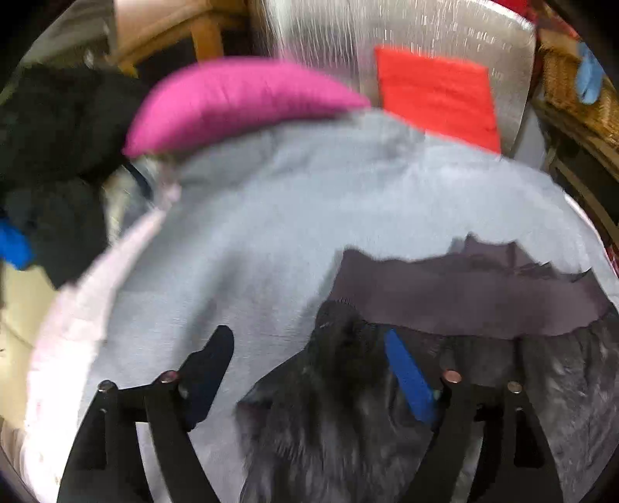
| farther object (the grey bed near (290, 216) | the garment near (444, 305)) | the grey bed |
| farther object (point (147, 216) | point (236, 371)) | point (147, 216) |
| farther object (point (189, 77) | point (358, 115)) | point (358, 115) |
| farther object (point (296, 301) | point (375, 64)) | point (375, 64) |
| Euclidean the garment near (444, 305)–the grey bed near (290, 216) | 0.216 metres |
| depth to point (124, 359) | 0.199 metres |
